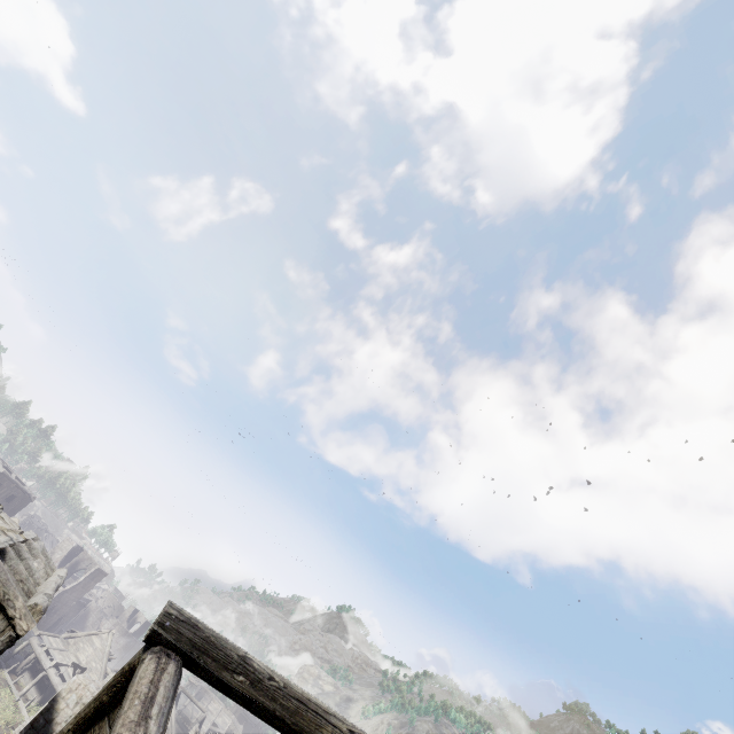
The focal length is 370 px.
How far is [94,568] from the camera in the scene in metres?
52.7

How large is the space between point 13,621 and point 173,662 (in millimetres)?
9292

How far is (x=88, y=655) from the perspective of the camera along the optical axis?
34281mm

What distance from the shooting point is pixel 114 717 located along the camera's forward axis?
3945 mm

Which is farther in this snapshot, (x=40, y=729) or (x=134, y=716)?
(x=40, y=729)

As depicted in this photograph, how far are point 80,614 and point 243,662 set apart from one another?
95.4 meters

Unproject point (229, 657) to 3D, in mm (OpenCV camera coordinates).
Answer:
(-1621, 3438, 4340)

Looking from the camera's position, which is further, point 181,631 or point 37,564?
point 37,564

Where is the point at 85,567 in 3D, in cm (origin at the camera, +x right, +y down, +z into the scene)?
(-4260, 3028, 5553)

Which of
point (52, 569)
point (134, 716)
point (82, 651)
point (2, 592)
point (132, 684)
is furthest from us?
point (82, 651)

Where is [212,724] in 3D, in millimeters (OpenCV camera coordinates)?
(-25127, 58193, 59781)

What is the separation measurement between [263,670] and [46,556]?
18.2 meters

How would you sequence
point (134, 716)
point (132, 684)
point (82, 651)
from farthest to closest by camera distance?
point (82, 651) → point (132, 684) → point (134, 716)

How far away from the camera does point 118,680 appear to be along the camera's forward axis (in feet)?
13.7

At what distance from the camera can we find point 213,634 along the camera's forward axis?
442 centimetres

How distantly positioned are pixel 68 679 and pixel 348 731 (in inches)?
1685

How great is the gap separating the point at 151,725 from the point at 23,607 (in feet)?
32.6

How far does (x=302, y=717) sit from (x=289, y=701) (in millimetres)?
236

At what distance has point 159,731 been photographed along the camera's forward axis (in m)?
3.29

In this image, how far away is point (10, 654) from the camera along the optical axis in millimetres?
32969

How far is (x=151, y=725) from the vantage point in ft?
10.7

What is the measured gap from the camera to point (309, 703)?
4531 millimetres

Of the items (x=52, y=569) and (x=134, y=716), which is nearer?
(x=134, y=716)
